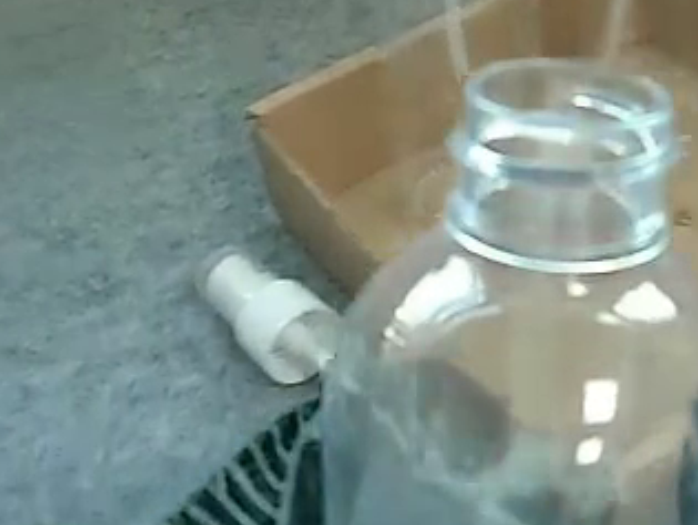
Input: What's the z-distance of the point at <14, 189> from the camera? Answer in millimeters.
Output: 338 mm
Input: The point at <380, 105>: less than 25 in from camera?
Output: Yes
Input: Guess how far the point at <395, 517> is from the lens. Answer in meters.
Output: 0.109 m
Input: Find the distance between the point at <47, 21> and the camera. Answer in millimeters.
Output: 409 mm
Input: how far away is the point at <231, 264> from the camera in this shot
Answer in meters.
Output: 0.277 m
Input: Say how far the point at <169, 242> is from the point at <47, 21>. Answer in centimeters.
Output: 14.9 cm
